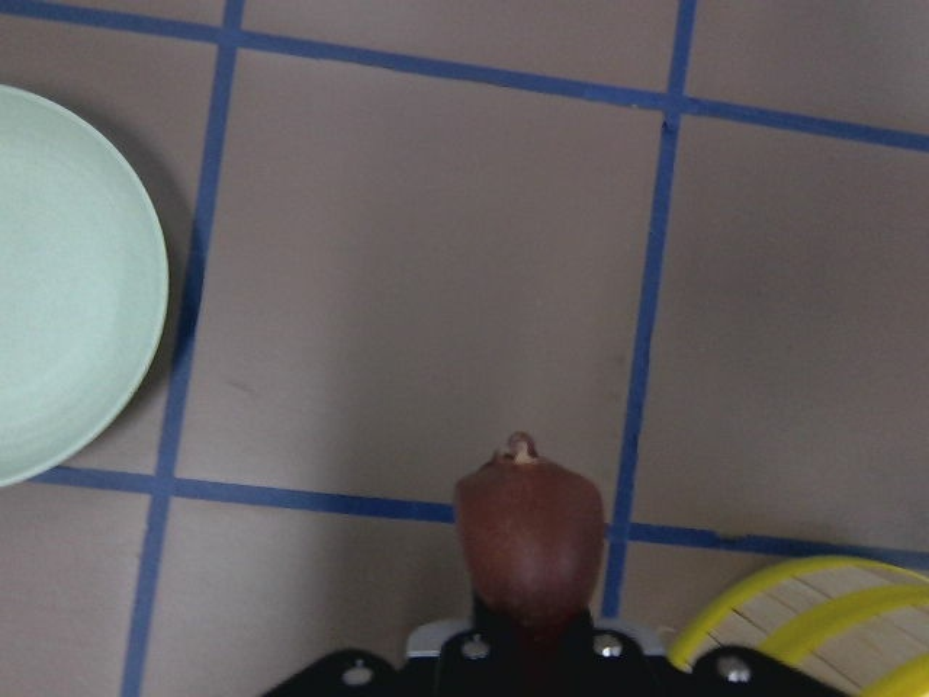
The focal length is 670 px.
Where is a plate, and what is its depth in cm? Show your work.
Position in the image: (82, 240)
Opposite edges: (84, 122), (84, 446)
Apparent size = 446 - 122 = 324 px
True size ≈ 15.7 cm
Distance from the camera = focal length × true size / apparent size = 670 × 15.7 / 324 = 32.5 cm
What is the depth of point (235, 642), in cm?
34.6
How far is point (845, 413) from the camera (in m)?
0.38
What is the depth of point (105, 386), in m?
0.34
